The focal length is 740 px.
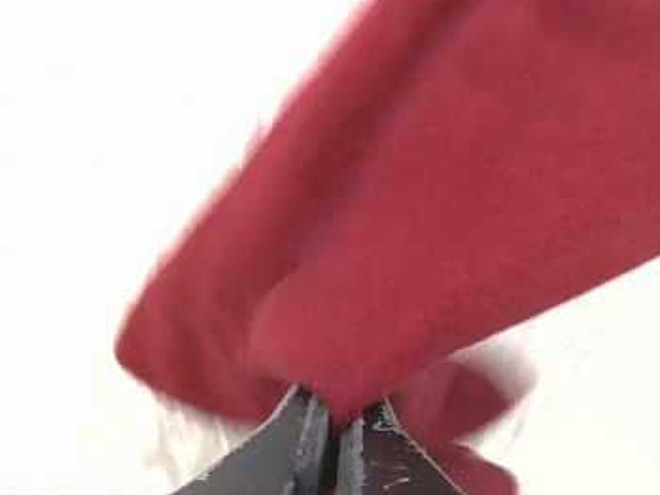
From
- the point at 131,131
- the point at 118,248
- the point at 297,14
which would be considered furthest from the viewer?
the point at 297,14

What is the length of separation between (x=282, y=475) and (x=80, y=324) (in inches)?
13.70

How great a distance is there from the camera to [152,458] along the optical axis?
1.260 feet

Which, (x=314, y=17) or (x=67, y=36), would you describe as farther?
(x=314, y=17)

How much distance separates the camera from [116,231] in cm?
44.0

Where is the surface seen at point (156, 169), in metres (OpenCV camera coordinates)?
(-0.106, -0.048, 0.466)

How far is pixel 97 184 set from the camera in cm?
45.2

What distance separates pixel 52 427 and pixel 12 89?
0.214m

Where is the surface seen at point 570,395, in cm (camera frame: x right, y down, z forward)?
(15.3, 9.5, 45.9)

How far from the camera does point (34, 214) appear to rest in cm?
43.3

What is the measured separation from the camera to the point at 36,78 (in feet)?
1.564

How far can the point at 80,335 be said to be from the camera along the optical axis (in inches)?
16.01

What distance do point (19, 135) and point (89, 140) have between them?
0.129ft

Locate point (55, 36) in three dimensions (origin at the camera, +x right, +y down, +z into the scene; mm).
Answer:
(-176, -135, 495)

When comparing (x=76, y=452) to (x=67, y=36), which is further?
(x=67, y=36)

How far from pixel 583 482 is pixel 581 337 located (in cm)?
9.8

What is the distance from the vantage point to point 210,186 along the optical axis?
1.540ft

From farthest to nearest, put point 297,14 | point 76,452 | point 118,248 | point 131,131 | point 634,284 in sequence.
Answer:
1. point 297,14
2. point 634,284
3. point 131,131
4. point 118,248
5. point 76,452

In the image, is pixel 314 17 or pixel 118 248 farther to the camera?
pixel 314 17

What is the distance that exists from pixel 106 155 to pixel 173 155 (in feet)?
0.129

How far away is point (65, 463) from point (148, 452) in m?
0.041

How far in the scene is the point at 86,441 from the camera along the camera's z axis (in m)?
0.381

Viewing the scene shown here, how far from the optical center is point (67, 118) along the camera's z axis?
46.8cm
